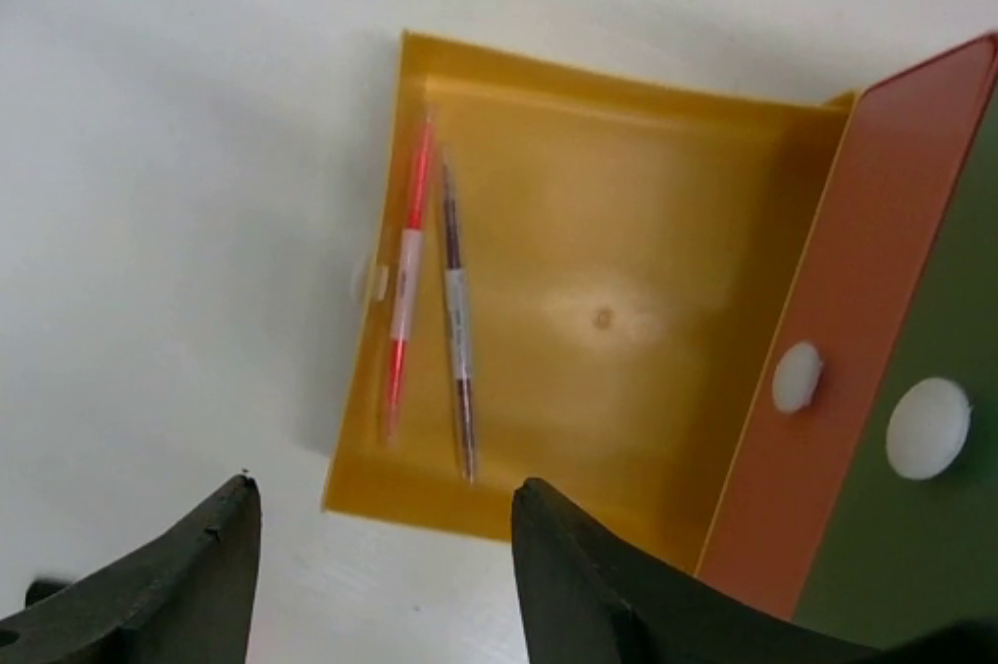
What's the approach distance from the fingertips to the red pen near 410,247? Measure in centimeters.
18.5 centimeters.
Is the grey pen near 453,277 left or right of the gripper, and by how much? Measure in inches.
1.1 inches to the right.
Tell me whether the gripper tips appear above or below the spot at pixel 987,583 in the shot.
Above.
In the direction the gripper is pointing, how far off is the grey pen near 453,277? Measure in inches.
6.9 inches.
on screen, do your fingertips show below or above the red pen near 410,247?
Below.
